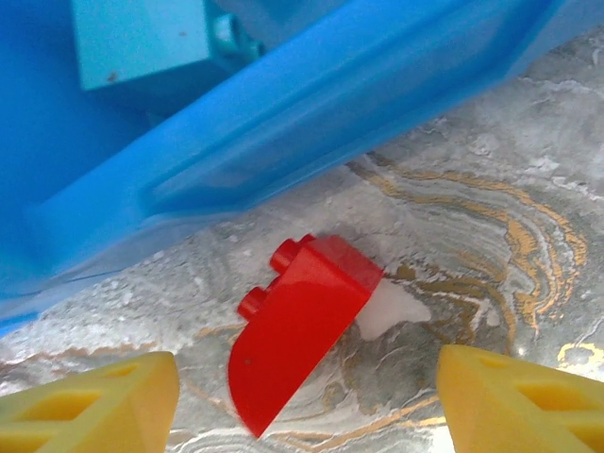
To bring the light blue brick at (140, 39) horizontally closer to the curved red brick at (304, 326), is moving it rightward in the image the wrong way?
no
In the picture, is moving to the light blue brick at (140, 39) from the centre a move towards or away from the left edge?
towards
